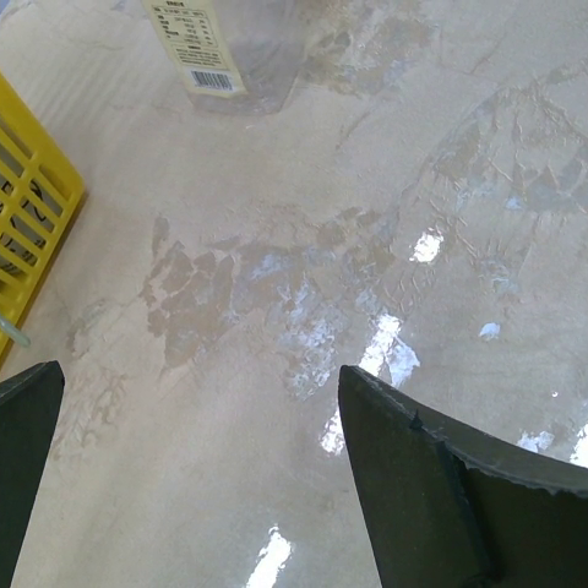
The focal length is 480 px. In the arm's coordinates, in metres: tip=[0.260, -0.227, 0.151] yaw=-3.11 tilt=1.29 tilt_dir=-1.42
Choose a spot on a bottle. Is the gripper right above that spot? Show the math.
Bottle: pixel (256, 52)
Spot straight below the gripper: (304, 437)
Error right in the image: about -0.014 m
Error up in the image: about 0.301 m
Image right, in the arm's axes = (cos(yaw), sin(yaw)) = (cos(-3.11), sin(-3.11)) = (-1.000, -0.032)
Image up, in the arm's axes = (-sin(yaw), cos(yaw)) = (0.032, -1.000)
Move = error right * image right + error up * image up = -0.014 * (-1.000, -0.032) + 0.301 * (0.032, -1.000) = (0.024, -0.301) m
New position = tip + move = (0.260, -0.227) + (0.024, -0.301) = (0.284, -0.528) m
Length of the move = sqrt(0.024^2 + (-0.301)^2) = 0.302 m
Lined up (within 0.02 m)? 0.302 >= 0.02, so no
